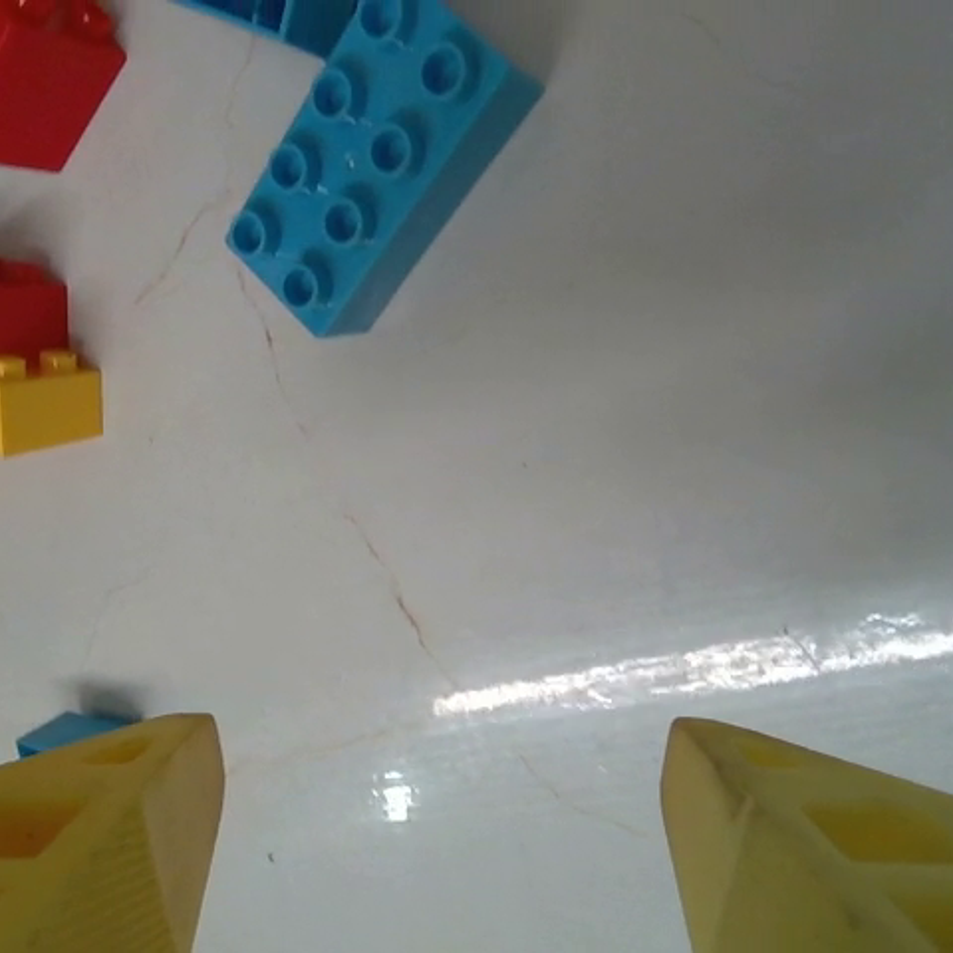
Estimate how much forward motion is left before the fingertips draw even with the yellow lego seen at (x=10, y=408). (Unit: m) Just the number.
0.112
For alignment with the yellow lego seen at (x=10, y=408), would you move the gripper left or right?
left
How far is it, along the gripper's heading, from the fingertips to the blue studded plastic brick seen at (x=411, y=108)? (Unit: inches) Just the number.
3.4
